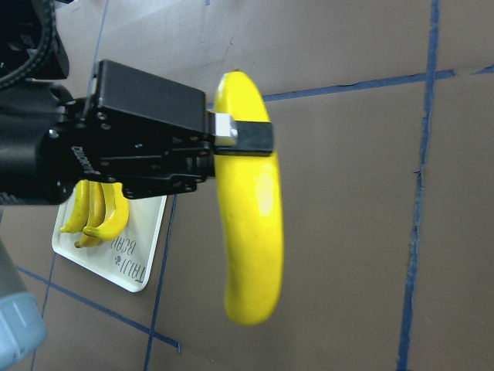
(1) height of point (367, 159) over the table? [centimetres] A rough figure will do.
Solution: It's 0 centimetres up.
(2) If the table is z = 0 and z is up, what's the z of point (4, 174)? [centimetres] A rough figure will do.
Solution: Its height is 34 centimetres.
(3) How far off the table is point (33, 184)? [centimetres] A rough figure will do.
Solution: It's 33 centimetres up.
